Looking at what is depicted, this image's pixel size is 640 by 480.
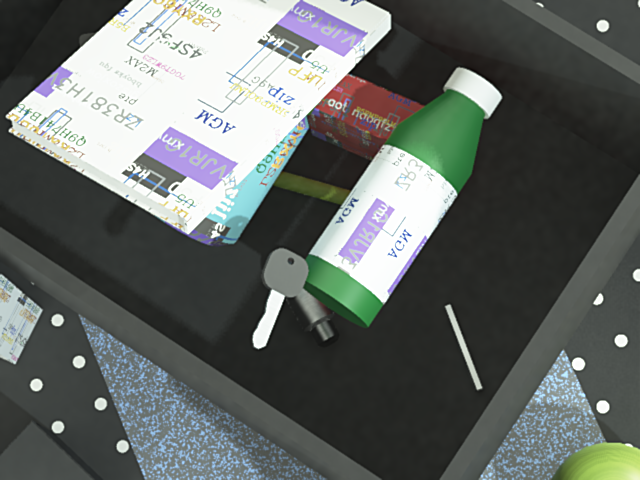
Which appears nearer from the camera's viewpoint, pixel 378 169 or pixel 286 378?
pixel 378 169

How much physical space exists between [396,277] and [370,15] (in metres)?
0.143

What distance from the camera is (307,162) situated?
1279 millimetres

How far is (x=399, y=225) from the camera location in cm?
114.8

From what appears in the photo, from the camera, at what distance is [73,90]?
1130 millimetres

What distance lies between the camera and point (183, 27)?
1157 millimetres

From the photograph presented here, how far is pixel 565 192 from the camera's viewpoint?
1.265m

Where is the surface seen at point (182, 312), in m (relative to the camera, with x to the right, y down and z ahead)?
(-0.081, 0.043, 1.266)

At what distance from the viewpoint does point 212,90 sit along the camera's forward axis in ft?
3.699

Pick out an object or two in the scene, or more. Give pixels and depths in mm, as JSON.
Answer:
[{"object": "bottle", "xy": [399, 200], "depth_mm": 1148}, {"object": "book", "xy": [193, 94], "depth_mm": 1126}]

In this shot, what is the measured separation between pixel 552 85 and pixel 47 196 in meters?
0.312

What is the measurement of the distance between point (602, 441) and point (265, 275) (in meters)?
0.238

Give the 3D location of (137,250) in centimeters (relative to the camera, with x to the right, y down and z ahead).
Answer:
(-10.9, 0.6, 127.5)

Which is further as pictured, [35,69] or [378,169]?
[35,69]

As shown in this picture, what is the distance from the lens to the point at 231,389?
1.086m

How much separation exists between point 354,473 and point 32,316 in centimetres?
27.4

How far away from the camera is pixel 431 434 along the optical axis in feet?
4.072
